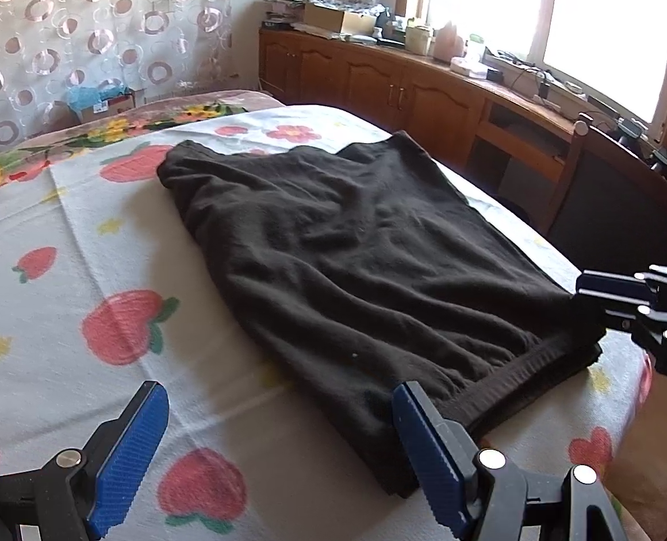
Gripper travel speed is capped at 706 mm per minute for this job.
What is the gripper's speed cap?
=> The gripper's travel speed is capped at 706 mm per minute.
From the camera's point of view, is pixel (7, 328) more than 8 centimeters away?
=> yes
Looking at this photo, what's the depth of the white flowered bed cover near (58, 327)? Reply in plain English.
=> 14.5 centimeters, roughly.
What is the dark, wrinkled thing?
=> A piece of folded clothing
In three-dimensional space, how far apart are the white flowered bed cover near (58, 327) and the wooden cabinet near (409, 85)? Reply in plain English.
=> Just about 144.4 centimeters.
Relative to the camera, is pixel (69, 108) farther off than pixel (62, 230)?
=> yes
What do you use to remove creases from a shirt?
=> An iron
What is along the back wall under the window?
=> It is a long wooden cabinet with a countertop.
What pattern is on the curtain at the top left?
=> Circles and rings
